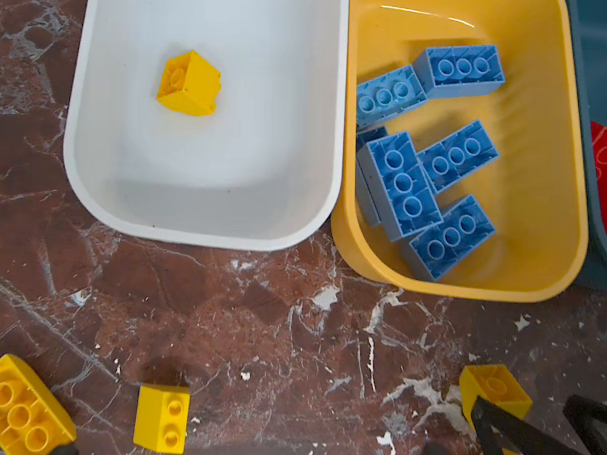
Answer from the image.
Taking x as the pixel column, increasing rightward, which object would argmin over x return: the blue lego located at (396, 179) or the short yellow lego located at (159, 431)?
The short yellow lego
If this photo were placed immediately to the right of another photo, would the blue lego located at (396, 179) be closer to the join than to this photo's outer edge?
No
